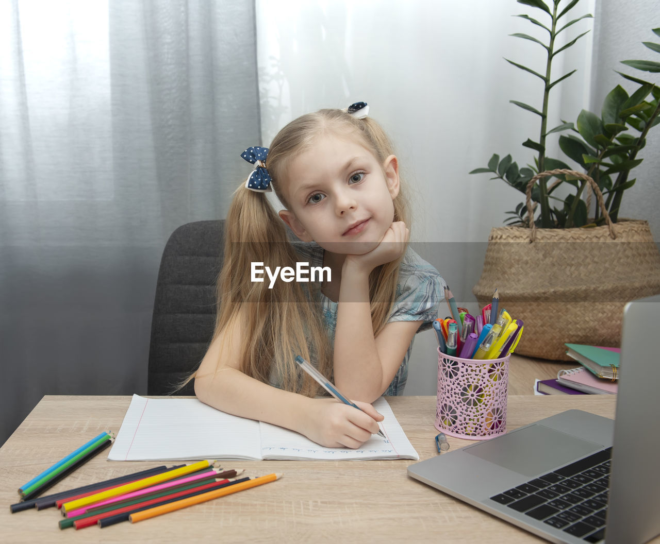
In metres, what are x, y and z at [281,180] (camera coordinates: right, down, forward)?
(-0.08, -0.15, 0.94)

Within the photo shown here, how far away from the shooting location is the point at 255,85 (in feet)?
5.26

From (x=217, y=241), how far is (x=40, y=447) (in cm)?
65

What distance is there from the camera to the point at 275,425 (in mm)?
738

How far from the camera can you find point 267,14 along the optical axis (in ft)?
5.32

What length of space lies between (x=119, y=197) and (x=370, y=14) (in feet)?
2.94

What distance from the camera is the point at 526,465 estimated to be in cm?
60

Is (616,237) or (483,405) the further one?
(616,237)

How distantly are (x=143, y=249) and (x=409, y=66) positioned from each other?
0.95 meters

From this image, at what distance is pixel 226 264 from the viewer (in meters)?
1.01

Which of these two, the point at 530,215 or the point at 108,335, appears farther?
the point at 108,335

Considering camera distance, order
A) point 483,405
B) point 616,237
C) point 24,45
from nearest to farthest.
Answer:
point 483,405 → point 616,237 → point 24,45

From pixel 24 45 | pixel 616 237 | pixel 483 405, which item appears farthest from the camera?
pixel 24 45

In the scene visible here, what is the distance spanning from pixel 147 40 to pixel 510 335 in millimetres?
1342

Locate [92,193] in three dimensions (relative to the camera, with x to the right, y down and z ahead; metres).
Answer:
(-0.67, -0.22, 1.61)

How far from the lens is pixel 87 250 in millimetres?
1636

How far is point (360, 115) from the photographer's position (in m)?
0.99

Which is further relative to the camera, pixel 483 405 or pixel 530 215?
pixel 530 215

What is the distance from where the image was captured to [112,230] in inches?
64.2

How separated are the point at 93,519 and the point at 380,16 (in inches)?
61.2

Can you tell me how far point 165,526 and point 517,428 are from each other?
45cm

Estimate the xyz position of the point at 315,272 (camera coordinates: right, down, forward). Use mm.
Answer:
(-27, 1, 1091)

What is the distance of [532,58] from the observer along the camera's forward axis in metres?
1.73
